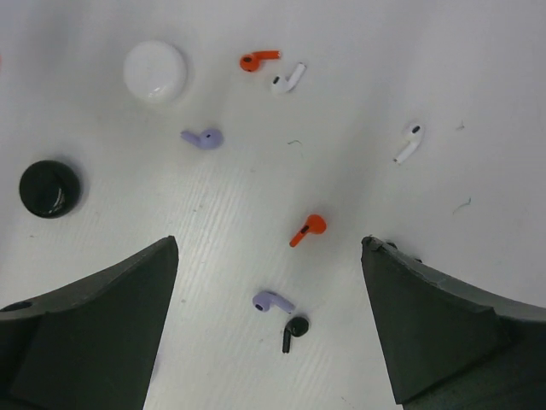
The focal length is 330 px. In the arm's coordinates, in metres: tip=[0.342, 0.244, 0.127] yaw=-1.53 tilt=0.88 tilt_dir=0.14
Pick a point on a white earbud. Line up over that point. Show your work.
White earbud: at (281, 85)
Going straight down, the gripper lands at: (287, 225)
Error right in the picture ≈ -0.004 m
Error up in the picture ≈ 0.106 m
Picture right, in the arm's axes = (cos(yaw), sin(yaw)) = (cos(-1.53), sin(-1.53)) = (0.041, -0.999)
Picture up, in the arm's axes = (-sin(yaw), cos(yaw)) = (0.999, 0.041)
Move = error right · picture right + error up · picture up = -0.004 · (0.041, -0.999) + 0.106 · (0.999, 0.041) = (0.106, 0.008) m
New position = tip + move = (0.342, 0.244) + (0.106, 0.008) = (0.448, 0.252) m
Distance to move = √(0.106² + 0.008²) = 0.106 m
Lined up before moving (within 0.02 m)? 0.106 ≥ 0.02, so no
